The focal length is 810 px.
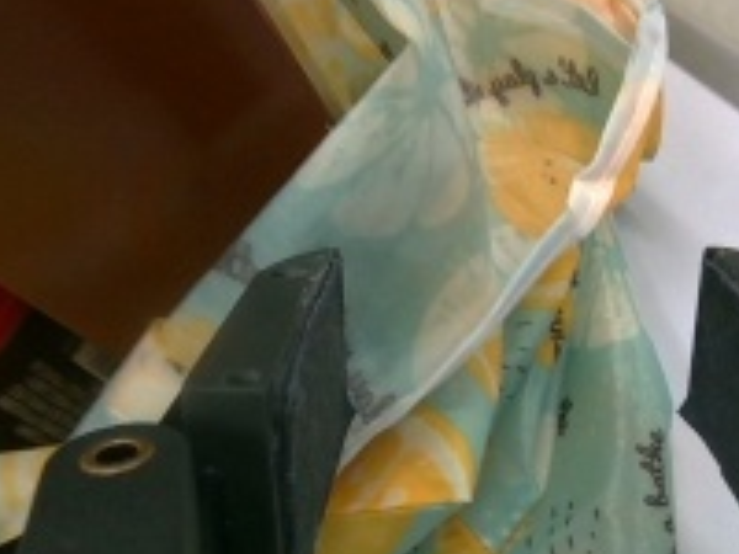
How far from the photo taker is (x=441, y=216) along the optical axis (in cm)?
11.1

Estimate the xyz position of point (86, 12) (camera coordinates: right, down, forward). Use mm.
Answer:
(-29, -27, 87)

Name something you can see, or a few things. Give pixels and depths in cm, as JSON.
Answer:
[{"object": "brown box", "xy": [9, 49], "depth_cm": 8.7}]

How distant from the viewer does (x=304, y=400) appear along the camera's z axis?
76 millimetres

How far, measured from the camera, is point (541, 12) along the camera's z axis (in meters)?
0.15

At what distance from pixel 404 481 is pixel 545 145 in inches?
2.81

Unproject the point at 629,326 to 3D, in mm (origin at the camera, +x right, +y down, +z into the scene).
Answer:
(48, 9, 144)

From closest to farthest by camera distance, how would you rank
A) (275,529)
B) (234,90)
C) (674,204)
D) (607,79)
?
1. (275,529)
2. (234,90)
3. (607,79)
4. (674,204)

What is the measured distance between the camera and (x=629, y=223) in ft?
0.57

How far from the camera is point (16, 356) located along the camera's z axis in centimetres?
13.3

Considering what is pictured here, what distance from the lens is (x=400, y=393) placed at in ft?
0.36

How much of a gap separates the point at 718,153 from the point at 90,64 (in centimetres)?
13.8

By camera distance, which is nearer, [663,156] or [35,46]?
[35,46]

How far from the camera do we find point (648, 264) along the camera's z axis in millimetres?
166

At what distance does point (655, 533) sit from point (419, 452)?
0.04 meters

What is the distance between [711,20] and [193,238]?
5.62 inches

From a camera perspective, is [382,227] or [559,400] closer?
[382,227]

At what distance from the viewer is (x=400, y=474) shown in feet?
0.36
